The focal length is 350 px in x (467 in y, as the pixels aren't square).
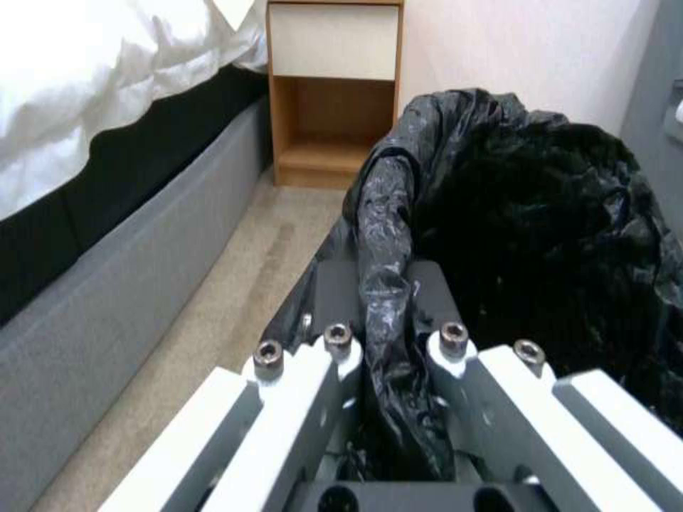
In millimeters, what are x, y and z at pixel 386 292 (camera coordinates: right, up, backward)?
(14, -8, -101)

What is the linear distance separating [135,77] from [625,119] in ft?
5.002

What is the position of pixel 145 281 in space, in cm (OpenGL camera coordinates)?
(-35.2, -3.6, -62.8)

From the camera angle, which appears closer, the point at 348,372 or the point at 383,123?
the point at 348,372

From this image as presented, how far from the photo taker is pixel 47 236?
1.526 ft

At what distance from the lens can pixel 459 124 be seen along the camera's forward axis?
0.158m

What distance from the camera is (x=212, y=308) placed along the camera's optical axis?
0.761 meters

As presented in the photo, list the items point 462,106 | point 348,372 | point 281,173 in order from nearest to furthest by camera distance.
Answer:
1. point 348,372
2. point 462,106
3. point 281,173

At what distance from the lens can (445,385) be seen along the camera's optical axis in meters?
0.089

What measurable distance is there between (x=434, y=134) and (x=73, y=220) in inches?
22.03

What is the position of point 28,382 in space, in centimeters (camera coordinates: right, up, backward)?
(-39.0, -11.9, -43.2)

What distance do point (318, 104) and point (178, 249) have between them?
81.2cm

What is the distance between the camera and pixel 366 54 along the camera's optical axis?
0.986 m

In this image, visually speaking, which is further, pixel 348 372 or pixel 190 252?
pixel 190 252

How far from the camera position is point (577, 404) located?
0.243 ft

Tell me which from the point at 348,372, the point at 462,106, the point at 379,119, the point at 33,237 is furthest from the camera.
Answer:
the point at 379,119

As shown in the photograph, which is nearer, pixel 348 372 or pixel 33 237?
pixel 348 372

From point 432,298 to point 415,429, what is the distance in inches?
1.33

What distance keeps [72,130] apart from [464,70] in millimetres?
1223

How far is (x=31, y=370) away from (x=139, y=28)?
383 mm

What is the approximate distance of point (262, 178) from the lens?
1.210 m

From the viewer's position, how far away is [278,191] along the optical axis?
44.91 inches

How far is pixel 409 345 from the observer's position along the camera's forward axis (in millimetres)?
94
